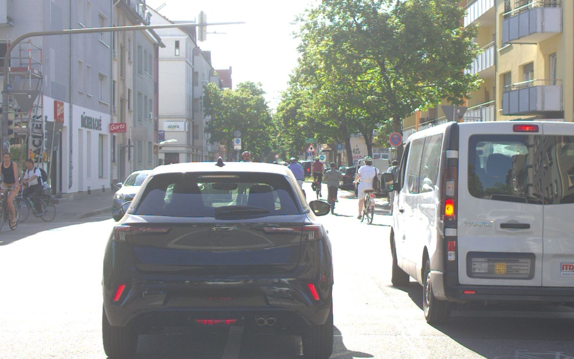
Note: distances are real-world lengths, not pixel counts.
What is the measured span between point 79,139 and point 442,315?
35.8 metres

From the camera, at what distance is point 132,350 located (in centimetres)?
841

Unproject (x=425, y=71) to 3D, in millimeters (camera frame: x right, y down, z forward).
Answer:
(5884, -4569, 48444)

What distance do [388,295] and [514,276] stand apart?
3629 millimetres

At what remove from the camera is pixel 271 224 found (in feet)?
27.0

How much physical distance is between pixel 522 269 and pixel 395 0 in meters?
41.9

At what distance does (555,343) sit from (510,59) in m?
43.3

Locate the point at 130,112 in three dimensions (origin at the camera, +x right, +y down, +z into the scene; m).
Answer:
(-8.30, -3.50, 60.06)

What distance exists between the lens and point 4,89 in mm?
38846

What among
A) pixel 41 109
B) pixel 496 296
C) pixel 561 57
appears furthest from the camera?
pixel 561 57

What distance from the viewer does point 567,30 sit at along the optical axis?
4064 cm

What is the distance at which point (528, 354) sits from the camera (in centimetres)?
959

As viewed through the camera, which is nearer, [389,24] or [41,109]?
[41,109]

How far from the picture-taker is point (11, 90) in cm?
3890

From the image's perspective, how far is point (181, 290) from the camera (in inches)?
318

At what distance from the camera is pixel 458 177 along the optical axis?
397 inches

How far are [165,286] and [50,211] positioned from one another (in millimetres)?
25329

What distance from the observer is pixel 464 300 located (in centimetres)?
1004

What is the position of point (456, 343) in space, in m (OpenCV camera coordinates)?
(1.51, 1.45, 10.12)

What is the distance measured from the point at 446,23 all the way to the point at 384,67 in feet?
14.5

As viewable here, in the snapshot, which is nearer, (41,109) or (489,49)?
(41,109)

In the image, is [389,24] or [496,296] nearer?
[496,296]

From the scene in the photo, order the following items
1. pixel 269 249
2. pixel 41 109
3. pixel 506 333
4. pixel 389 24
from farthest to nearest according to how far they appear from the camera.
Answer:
pixel 389 24
pixel 41 109
pixel 506 333
pixel 269 249
